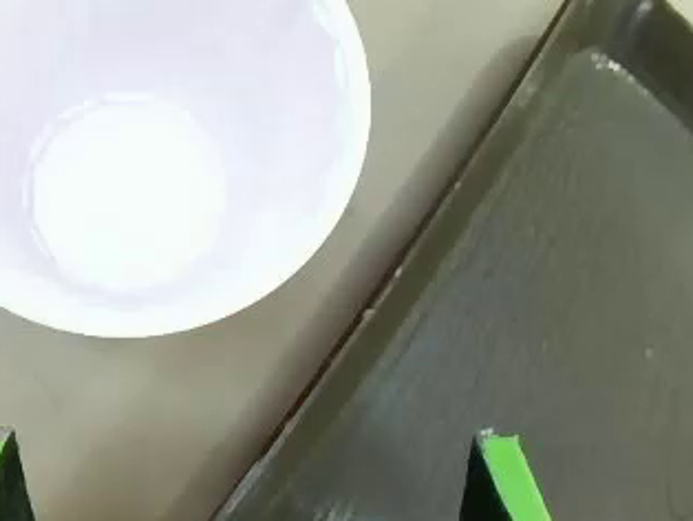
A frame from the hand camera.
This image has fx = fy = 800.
the spot at (605,345) range from camera	28.3 centimeters
estimated 3D distance, the spot at (186,444) to the spot at (605,345)	15.2 centimeters
the spot at (182,126) camera depth	24.5 centimeters
the spot at (186,444) range from camera	24.3 centimeters
camera depth of the spot at (530,440)	27.1 centimeters
